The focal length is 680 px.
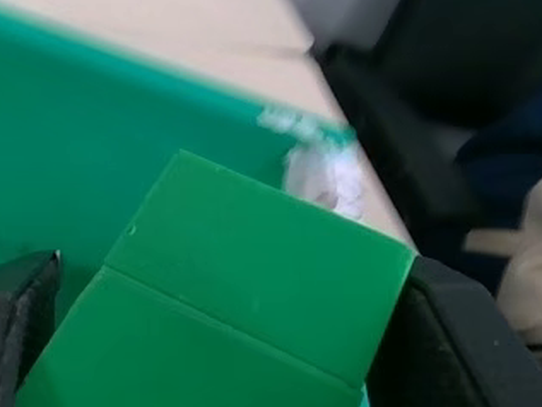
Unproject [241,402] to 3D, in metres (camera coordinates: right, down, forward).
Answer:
(-0.003, 0.022, 0.074)

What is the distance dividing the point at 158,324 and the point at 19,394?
0.017m

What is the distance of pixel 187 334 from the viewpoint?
7.7cm

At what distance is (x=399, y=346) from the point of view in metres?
0.089

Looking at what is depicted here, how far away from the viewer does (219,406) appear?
73 mm

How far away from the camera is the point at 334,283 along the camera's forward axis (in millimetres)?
84

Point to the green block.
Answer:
(221, 346)

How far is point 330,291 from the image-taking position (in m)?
0.083

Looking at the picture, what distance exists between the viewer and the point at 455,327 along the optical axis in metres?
0.078

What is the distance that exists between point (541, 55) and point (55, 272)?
35.13 inches

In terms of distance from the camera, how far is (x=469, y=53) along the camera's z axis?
2.825 ft

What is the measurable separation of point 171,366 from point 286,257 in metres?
0.021

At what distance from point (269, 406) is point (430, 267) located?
31 mm

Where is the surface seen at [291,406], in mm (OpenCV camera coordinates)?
(2, 22, 74)

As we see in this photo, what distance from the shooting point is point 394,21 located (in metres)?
0.825
